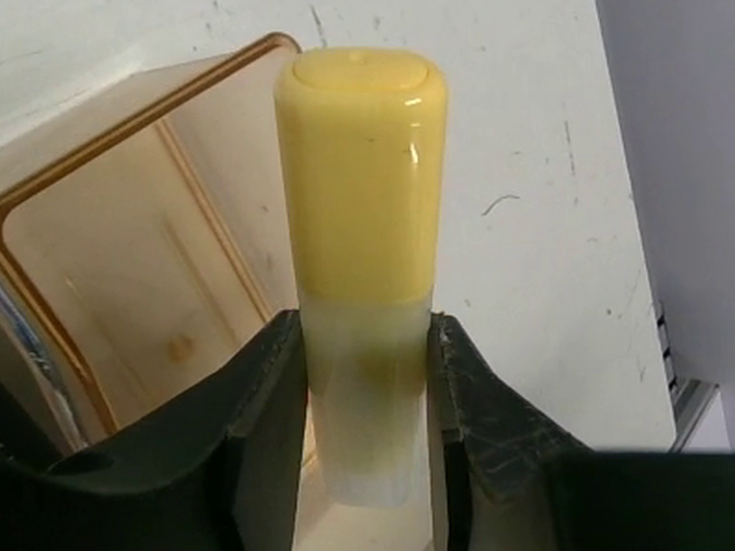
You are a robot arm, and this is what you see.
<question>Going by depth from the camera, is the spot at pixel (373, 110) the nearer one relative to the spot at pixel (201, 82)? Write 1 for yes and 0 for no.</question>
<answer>1</answer>
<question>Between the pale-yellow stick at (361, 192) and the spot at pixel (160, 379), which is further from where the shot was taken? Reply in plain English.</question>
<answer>Seen from the camera, of the spot at pixel (160, 379) and the pale-yellow stick at (361, 192) the further one is the spot at pixel (160, 379).</answer>
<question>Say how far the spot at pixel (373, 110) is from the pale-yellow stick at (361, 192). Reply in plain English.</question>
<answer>The spot at pixel (373, 110) and the pale-yellow stick at (361, 192) sit about 0.5 in from each other.</answer>
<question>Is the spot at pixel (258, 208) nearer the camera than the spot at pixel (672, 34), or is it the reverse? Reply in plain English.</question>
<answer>Between the spot at pixel (258, 208) and the spot at pixel (672, 34), the one closer to the camera is the spot at pixel (258, 208).</answer>
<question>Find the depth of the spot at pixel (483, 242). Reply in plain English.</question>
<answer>The picture puts the spot at pixel (483, 242) at a depth of 13.0 in.</answer>
